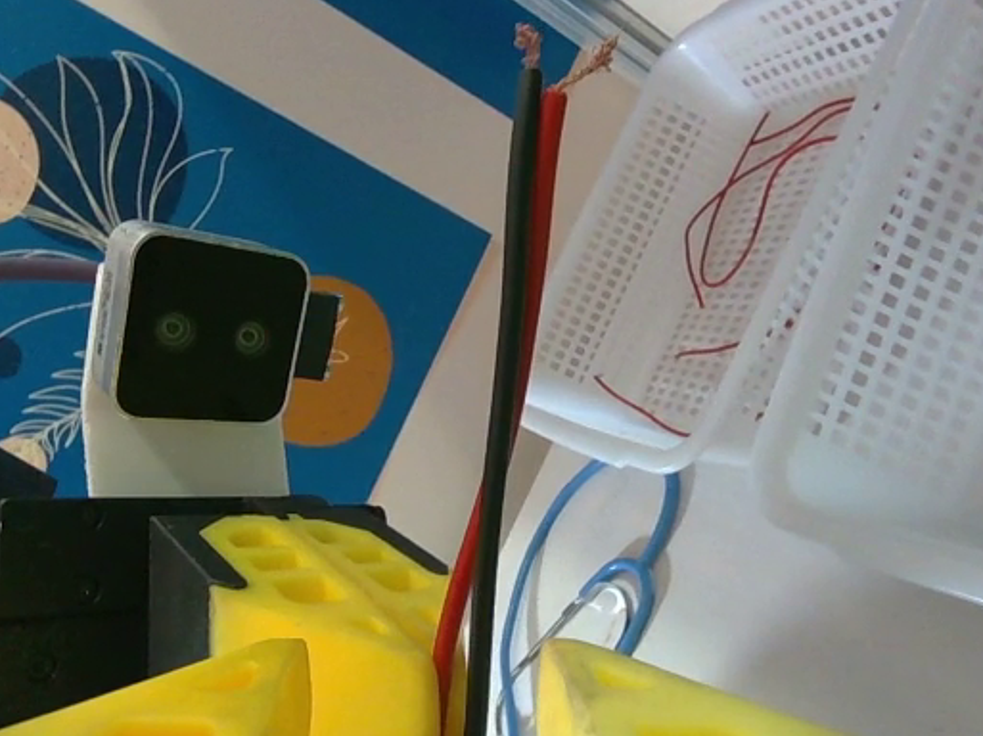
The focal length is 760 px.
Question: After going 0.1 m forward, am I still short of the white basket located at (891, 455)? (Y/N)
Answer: Y

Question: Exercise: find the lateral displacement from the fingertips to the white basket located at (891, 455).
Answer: right: 0.227 m

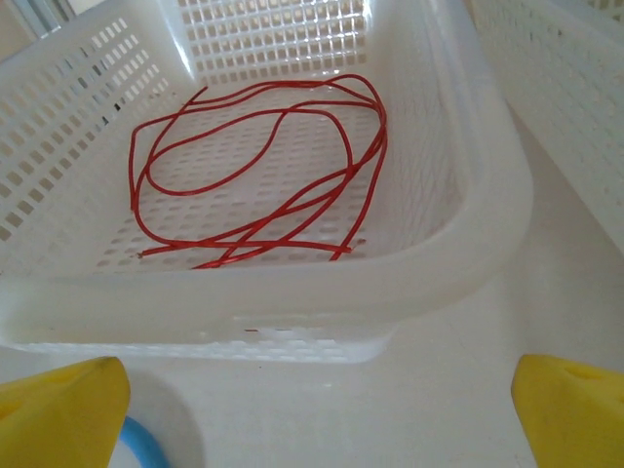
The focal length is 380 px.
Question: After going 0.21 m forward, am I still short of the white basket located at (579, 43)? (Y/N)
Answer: N

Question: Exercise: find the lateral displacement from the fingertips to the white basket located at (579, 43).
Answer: right: 0.112 m

